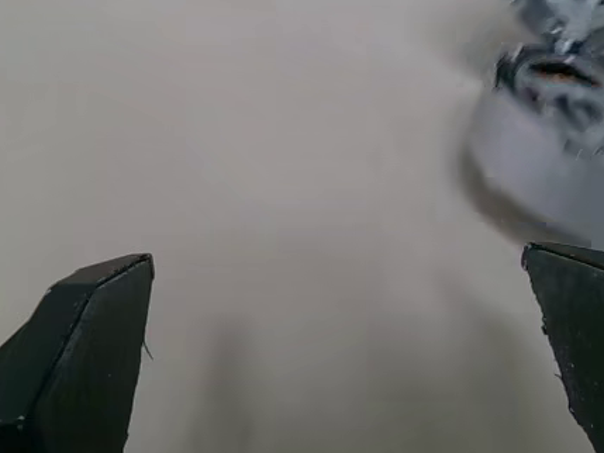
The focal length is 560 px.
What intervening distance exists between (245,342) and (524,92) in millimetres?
103

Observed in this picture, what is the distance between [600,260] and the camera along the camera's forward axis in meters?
0.086

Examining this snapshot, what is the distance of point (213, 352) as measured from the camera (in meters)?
0.137

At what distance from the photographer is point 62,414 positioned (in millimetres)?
64

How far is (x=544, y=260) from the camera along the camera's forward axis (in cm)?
10.1

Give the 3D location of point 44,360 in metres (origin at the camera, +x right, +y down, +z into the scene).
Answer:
(-0.030, 0.016, 0.065)

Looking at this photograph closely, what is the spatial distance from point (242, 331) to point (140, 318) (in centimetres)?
4.9

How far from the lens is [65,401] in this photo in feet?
0.214

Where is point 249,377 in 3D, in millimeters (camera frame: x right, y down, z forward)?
(-13, 36, 134)

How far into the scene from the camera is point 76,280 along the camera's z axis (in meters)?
0.081

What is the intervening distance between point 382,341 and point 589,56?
0.364 ft

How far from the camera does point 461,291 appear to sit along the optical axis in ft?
0.490

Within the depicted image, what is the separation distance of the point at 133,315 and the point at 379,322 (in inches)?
2.87

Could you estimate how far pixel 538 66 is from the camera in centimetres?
16.3

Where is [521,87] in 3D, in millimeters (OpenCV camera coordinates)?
(62, -39, 158)

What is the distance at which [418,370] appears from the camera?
13.5 cm
